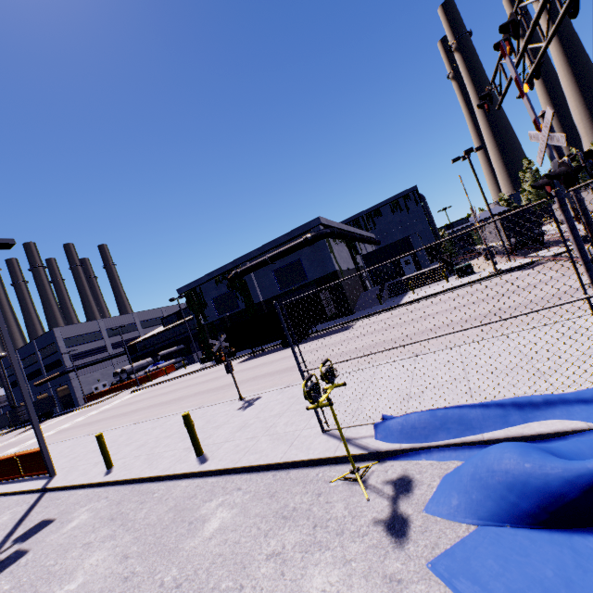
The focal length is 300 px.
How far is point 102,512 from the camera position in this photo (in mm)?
7109

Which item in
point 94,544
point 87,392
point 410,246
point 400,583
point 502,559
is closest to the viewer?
point 502,559

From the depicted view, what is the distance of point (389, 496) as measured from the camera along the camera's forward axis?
420cm

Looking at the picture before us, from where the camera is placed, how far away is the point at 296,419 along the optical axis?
7.96 m

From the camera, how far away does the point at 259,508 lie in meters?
5.03

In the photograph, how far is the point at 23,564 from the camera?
6098 mm

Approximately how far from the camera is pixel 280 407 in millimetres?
9508

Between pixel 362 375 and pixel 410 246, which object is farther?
pixel 410 246

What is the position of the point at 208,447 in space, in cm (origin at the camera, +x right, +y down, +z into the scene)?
(-249, 426, 833)

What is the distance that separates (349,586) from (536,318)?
9971mm

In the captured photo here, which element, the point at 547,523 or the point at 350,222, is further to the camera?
the point at 350,222

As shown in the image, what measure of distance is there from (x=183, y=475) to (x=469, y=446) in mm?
6439

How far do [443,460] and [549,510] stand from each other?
163cm

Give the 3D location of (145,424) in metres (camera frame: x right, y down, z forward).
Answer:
(-7.53, 6.38, 14.74)

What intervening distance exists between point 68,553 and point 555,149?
14.1 meters

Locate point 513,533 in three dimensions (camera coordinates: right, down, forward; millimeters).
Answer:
(2201, 2398, 3004)

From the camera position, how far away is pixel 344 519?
409 centimetres

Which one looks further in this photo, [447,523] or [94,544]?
[94,544]

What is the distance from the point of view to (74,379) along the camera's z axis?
2159 inches

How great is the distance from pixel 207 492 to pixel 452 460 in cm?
487

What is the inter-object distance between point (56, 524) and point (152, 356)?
5629 centimetres

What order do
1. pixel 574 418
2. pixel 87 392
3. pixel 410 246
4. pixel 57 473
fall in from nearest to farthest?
1. pixel 574 418
2. pixel 57 473
3. pixel 410 246
4. pixel 87 392

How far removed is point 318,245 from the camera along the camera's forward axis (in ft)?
103
